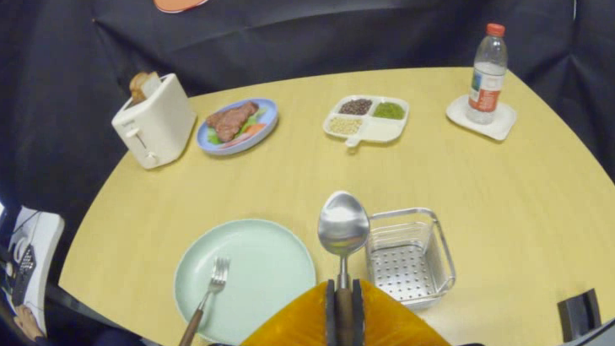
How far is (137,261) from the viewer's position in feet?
1.256

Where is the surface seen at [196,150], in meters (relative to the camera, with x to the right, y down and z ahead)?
(-0.259, -0.057, 0.595)

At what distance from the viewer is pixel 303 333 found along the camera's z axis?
0.296 feet

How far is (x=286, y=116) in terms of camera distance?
61.7 cm

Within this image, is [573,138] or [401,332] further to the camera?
[573,138]

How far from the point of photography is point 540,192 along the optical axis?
0.974ft

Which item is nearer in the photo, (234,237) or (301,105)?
(234,237)

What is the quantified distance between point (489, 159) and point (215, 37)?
0.901 metres

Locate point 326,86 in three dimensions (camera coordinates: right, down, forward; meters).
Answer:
(0.047, -0.267, 0.702)

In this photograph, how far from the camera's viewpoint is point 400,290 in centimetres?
26.2

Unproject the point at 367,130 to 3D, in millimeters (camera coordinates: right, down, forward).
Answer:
(109, -90, 489)

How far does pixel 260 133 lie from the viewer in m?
0.535

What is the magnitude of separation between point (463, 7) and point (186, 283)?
1063 millimetres

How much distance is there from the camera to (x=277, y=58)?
0.837 metres

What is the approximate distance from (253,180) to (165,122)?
25.7cm

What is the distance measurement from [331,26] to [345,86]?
0.275 m

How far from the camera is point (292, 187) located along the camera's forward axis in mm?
441

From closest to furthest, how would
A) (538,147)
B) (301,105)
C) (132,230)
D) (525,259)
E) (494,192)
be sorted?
1. (525,259)
2. (494,192)
3. (538,147)
4. (132,230)
5. (301,105)

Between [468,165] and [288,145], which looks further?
[288,145]

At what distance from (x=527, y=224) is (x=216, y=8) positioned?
1025mm

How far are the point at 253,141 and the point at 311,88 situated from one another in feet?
0.938

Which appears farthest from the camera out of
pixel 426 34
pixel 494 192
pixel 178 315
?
pixel 426 34

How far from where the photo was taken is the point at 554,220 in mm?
255
